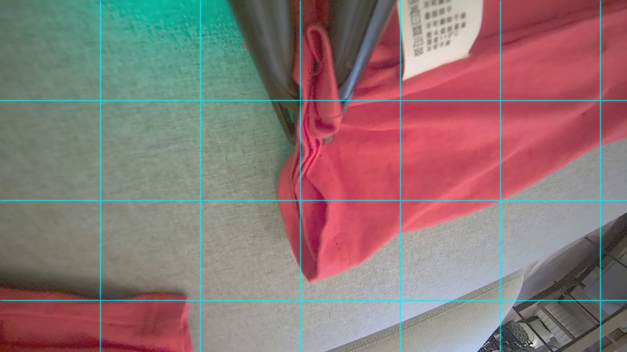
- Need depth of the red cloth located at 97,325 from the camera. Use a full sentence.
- The red cloth located at 97,325 has a depth from the camera of 10.3 cm.
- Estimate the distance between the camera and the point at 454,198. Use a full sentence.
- Relative to the camera, the point at 454,198 sits at a depth of 12.6 cm.
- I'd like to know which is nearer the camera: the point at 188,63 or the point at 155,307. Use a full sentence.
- In the comparison between the point at 188,63 and the point at 155,307, the closer to the camera is the point at 188,63.
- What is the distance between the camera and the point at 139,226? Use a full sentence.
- The picture puts the point at 139,226 at a depth of 10.4 cm.
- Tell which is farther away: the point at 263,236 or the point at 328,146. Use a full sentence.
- Between the point at 263,236 and the point at 328,146, the one lying at greater depth is the point at 263,236.
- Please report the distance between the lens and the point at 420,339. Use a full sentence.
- As far as I can tell, the point at 420,339 is 44.3 cm from the camera.
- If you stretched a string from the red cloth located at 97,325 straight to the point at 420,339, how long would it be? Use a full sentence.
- The actual distance between the red cloth located at 97,325 and the point at 420,339 is close to 52.5 cm.
